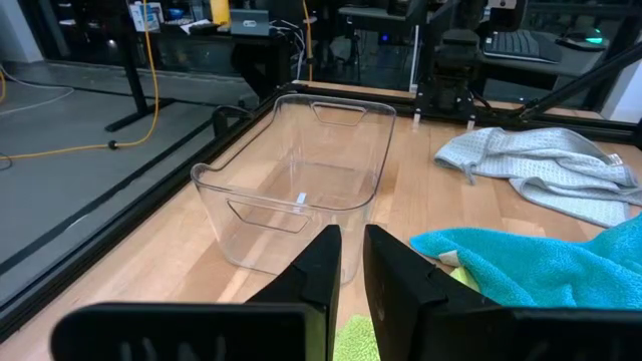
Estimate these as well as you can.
Which side of the teal cloth at pixel x=534, y=271 do I nudge, left or right, so it ends up farther from the middle of the image? -> left
Which side of centre, right or left, is the only one the part of the teal cloth at pixel x=534, y=271 is present in? -> right
